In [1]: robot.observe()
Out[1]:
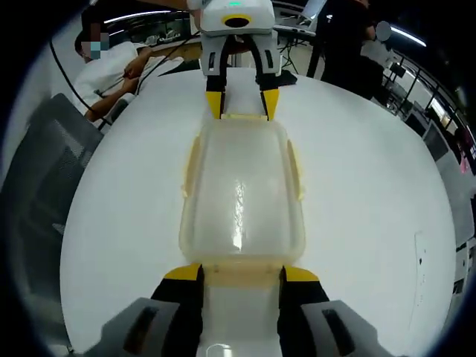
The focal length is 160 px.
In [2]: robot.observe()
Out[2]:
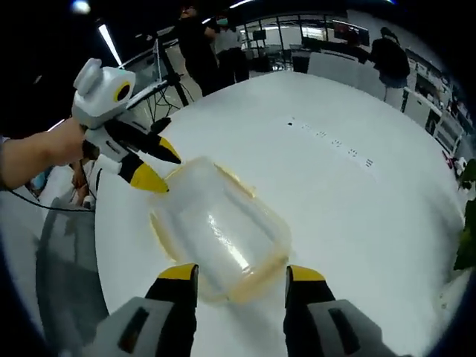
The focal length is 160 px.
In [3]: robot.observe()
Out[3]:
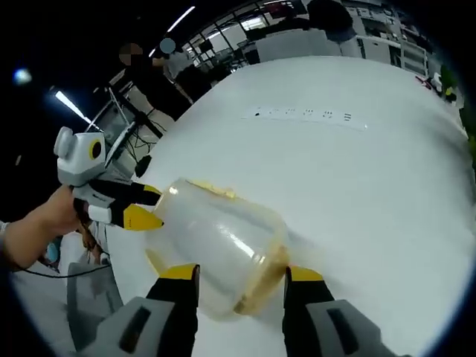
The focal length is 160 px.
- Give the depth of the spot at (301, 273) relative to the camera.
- approx. 88 millimeters
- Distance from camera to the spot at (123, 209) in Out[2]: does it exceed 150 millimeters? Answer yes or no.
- yes
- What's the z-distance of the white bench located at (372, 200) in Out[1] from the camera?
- approx. 155 millimeters
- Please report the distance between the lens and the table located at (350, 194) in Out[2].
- approx. 211 millimeters
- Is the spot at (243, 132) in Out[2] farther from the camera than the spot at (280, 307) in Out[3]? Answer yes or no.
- yes
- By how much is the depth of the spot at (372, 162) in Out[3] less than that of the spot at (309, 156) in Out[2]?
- 115 millimeters
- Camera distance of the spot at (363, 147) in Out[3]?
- approx. 180 millimeters
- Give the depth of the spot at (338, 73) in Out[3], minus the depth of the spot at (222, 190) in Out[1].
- 163 millimeters
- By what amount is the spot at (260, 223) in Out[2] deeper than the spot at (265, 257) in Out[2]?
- approx. 31 millimeters
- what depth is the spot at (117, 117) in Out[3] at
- approx. 3476 millimeters
